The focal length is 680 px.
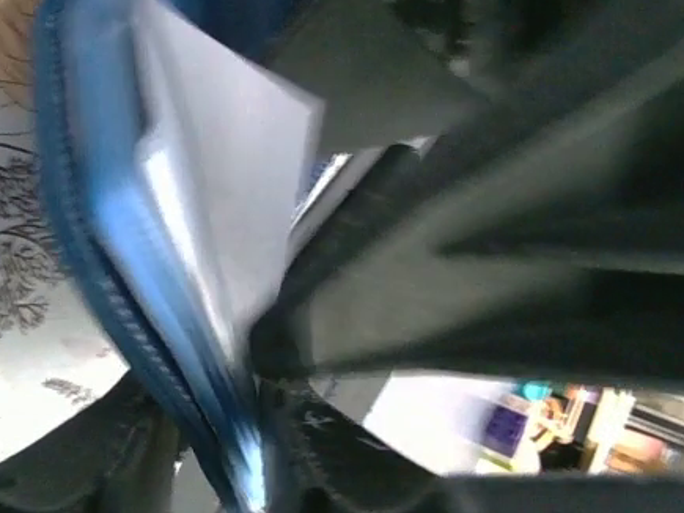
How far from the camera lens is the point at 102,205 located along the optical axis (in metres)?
0.087

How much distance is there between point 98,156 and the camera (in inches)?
3.51

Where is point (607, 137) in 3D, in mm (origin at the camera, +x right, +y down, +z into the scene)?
(33, -15, 93)

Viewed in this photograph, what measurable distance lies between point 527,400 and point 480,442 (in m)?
0.079

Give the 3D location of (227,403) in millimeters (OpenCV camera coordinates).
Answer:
(-19, 24, 109)

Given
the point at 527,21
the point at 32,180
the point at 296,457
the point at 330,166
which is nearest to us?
the point at 296,457

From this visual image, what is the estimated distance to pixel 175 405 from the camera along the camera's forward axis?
0.336 ft

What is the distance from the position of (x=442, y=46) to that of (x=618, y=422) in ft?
14.094

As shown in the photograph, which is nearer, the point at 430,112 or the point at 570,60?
the point at 570,60

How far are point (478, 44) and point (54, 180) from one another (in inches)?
4.17

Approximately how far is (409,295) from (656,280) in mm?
39

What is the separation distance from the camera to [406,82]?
0.160m

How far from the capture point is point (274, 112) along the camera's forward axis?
121 millimetres

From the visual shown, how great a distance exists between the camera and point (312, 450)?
8.6 centimetres

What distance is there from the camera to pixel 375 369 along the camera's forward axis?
11.2cm

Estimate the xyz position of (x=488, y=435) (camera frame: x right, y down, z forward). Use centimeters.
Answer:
(13.9, 17.5, 69.0)

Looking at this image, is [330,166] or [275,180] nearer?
[275,180]

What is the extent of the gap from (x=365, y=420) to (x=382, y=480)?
28.8 centimetres

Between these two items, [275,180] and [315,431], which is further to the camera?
[275,180]

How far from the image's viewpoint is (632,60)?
0.271 feet

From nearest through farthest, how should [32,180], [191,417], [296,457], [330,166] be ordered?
[296,457] < [191,417] < [32,180] < [330,166]

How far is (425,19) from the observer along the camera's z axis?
0.153 metres

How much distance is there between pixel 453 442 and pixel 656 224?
0.503m
